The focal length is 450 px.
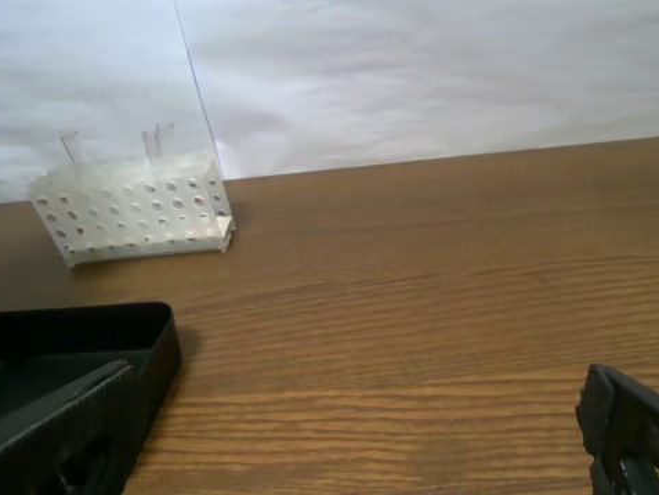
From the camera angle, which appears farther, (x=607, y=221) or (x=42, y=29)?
(x=42, y=29)

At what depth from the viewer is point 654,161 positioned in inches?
20.46

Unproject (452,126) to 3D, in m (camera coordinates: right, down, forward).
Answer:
(0.162, -0.159, 0.587)

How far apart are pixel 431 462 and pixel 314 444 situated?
2.82 inches

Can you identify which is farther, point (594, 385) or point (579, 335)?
point (579, 335)

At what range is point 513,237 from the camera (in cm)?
43.1

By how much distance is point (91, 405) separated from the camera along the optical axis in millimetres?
86

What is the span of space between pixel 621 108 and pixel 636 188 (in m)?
0.15

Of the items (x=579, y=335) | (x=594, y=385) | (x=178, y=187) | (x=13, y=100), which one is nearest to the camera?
(x=594, y=385)

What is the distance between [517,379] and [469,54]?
1.328 ft

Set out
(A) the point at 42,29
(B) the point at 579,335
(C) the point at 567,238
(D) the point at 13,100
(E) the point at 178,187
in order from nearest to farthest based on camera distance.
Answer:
(B) the point at 579,335 < (C) the point at 567,238 < (E) the point at 178,187 < (A) the point at 42,29 < (D) the point at 13,100

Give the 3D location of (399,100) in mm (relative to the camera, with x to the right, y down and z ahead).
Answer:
(90, -187, 573)

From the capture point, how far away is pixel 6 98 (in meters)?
0.61

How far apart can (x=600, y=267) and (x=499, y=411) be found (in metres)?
0.18

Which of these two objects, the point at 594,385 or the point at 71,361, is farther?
the point at 71,361

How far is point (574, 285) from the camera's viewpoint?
0.36 m

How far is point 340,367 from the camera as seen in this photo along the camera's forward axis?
12.86 inches

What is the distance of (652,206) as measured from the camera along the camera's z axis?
17.26 inches

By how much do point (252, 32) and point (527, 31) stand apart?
32.5 cm

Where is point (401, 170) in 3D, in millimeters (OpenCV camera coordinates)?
(96, -101, 595)

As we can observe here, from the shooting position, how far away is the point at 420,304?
0.37 m

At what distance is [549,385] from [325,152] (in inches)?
16.85

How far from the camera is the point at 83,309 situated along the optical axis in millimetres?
363
